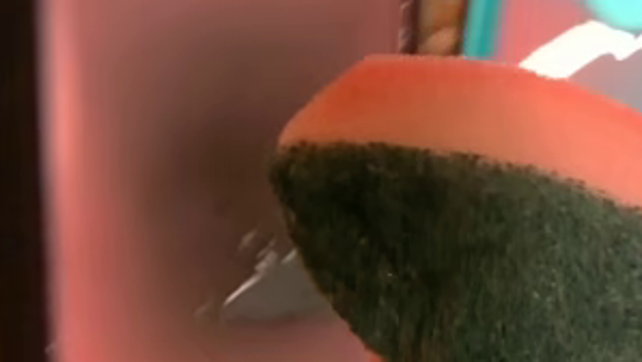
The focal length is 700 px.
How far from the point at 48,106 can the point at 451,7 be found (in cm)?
19.6

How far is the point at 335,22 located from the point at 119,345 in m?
0.196

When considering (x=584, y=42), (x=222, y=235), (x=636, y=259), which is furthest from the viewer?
(x=222, y=235)

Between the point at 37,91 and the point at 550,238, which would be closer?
the point at 550,238

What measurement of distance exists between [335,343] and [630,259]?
29.5 centimetres

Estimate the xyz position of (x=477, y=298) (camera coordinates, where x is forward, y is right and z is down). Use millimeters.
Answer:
(78, 18, 13)

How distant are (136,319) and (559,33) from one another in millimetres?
251

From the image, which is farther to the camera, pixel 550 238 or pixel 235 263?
pixel 235 263

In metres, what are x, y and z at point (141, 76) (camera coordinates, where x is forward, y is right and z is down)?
(0.352, -0.081, -0.049)

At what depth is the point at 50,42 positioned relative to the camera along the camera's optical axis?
35.7 centimetres

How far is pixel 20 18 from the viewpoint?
353 millimetres

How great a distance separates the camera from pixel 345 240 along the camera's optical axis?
0.085 meters

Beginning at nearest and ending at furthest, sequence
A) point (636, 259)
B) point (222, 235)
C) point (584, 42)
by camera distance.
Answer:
1. point (636, 259)
2. point (584, 42)
3. point (222, 235)

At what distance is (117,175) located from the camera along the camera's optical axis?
36.4cm

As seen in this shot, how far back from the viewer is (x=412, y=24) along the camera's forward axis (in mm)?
324

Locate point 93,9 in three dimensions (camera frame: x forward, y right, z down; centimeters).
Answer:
(35.0, -10.2, -7.9)

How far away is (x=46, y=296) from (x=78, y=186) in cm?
6.0

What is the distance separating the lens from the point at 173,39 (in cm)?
34.6

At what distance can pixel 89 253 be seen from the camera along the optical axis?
1.229ft

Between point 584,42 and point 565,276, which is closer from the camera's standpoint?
point 565,276

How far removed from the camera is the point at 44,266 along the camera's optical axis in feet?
1.246

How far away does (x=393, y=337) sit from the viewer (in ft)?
0.276

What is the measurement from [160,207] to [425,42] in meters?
0.151
